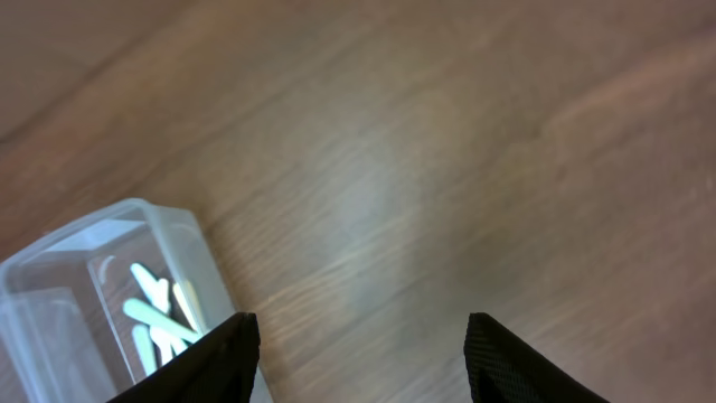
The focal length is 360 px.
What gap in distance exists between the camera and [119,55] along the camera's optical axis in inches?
18.52

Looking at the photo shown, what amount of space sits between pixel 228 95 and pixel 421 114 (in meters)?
0.24

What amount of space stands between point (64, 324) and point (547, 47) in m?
0.68

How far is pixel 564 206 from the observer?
396 mm

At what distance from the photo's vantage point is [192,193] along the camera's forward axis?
45.6 centimetres

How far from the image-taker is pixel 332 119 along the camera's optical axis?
435 millimetres

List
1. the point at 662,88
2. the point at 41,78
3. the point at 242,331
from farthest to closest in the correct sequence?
the point at 41,78, the point at 662,88, the point at 242,331

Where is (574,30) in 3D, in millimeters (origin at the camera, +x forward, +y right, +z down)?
(401, 245, -189)

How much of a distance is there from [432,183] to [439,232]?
0.06m

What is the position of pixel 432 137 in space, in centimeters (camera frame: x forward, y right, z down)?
(41.8, 8.9, -7.2)

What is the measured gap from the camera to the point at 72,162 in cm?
48.1

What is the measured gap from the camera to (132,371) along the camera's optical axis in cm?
45.7

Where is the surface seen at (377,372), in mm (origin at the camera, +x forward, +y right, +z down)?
(417, 26, 198)

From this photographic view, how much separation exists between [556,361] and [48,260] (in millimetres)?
585

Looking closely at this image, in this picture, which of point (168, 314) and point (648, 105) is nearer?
point (648, 105)

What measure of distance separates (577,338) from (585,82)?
0.28m

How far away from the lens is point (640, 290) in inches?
15.07

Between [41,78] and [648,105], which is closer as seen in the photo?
[648,105]

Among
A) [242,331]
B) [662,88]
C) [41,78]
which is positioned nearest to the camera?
[242,331]

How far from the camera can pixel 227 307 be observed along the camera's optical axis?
0.44 meters

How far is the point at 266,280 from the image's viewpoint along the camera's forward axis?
439mm

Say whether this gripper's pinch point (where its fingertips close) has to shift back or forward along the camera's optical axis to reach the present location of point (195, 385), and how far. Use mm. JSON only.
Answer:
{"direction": "back", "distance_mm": 29}

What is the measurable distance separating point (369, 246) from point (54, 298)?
41.4 centimetres

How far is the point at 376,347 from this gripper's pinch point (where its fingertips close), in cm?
35.2

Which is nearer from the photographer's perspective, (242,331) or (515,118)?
(242,331)

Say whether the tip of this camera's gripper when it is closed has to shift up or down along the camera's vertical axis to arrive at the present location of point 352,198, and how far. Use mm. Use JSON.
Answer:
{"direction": "up", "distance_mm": 36}

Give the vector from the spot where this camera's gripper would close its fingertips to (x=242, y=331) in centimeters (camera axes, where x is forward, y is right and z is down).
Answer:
(-0.6, -2.7, -0.3)
